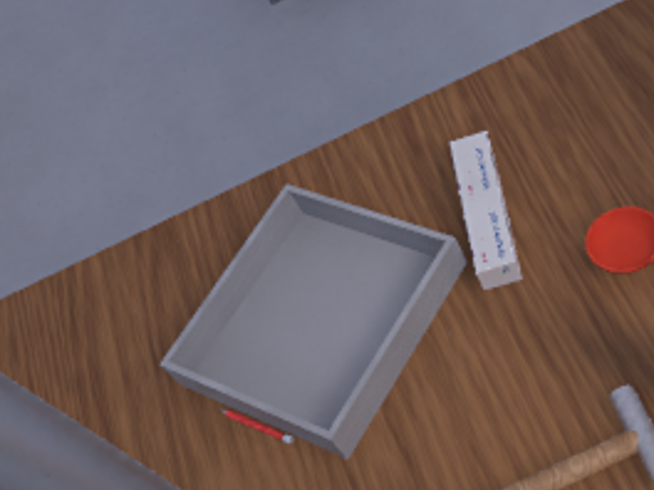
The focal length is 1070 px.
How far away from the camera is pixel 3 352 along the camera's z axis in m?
1.427

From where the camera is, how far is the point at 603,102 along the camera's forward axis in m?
1.298

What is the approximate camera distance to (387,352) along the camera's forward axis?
45.32 inches

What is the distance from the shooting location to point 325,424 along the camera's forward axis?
3.868 feet

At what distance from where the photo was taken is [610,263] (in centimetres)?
115.5

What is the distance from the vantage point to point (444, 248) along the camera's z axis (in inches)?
47.07
